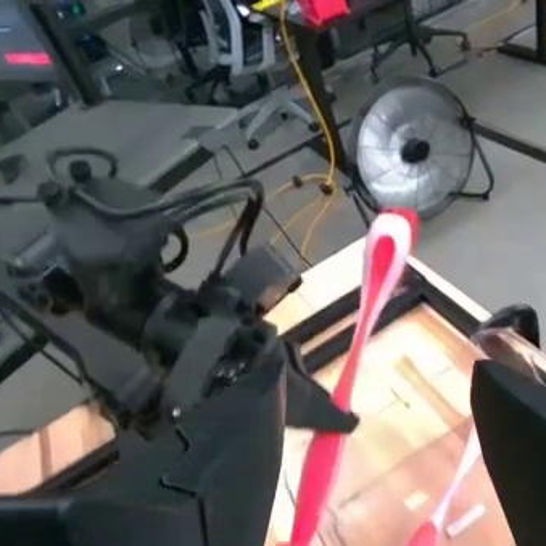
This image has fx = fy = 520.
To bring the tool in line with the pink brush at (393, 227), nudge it right.
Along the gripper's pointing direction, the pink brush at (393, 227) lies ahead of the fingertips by 262 mm.
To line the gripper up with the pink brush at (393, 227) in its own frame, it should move 28 mm to the right and 33 mm down.
